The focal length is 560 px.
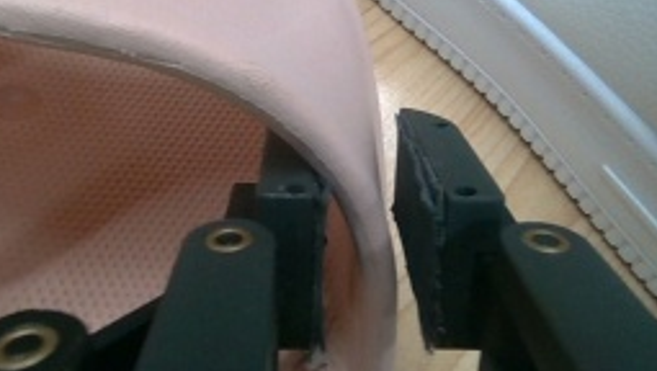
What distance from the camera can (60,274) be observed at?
0.418ft

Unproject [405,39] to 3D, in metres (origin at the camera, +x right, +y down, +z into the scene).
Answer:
(0.025, -0.047, 0.177)

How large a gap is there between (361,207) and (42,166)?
0.087 meters

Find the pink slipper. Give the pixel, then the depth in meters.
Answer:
(99, 24), 0.066 meters

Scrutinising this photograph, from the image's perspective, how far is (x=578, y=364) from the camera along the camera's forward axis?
0.177 feet

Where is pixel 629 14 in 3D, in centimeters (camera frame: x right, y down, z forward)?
(6.5, -3.7, 12.0)

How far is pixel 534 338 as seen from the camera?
6.2 centimetres

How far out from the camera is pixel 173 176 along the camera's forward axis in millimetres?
140

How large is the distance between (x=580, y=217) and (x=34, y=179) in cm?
14.4

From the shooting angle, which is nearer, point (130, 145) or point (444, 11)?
point (130, 145)

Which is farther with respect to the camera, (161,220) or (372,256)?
(161,220)

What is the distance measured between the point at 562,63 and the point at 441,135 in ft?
0.191

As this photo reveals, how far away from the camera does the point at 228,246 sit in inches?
2.91

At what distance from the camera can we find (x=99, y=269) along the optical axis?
0.130 meters

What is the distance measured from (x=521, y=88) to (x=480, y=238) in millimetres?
88

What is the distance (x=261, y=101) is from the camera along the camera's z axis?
76 millimetres

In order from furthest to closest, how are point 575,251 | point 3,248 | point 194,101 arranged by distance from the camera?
point 194,101 > point 3,248 > point 575,251

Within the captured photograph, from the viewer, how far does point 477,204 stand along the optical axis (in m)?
0.078
